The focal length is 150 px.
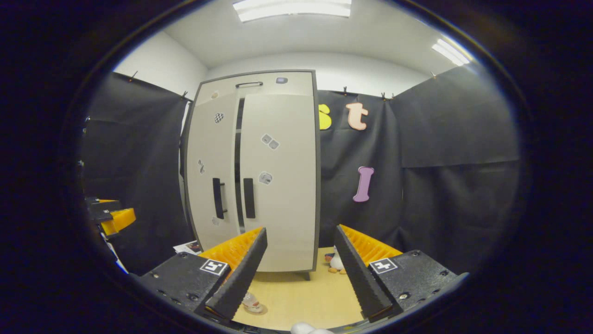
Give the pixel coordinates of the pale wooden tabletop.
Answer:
(296, 297)

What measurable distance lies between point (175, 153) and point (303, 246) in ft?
4.110

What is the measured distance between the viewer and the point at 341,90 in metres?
1.093

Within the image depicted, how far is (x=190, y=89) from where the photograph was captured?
108.4cm

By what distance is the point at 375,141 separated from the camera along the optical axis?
996 mm

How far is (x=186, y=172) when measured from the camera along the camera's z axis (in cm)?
46.4

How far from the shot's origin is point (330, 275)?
0.582 meters

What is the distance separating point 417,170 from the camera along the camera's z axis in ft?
2.680

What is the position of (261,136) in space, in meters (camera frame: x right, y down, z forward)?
(-0.105, -0.114, 0.427)

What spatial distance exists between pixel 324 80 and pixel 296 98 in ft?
3.189

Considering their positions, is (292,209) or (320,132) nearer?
(292,209)

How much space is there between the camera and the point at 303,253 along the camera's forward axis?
481 millimetres

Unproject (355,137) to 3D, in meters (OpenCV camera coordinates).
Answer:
(0.436, -0.278, 1.016)

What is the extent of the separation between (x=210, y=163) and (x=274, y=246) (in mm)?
400

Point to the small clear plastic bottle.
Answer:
(250, 301)

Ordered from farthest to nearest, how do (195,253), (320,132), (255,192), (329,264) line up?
(320,132) → (329,264) → (195,253) → (255,192)

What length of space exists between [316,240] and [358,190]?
24.87 inches

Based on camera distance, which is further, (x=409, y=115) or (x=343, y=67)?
(x=343, y=67)

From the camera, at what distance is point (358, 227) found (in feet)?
3.207
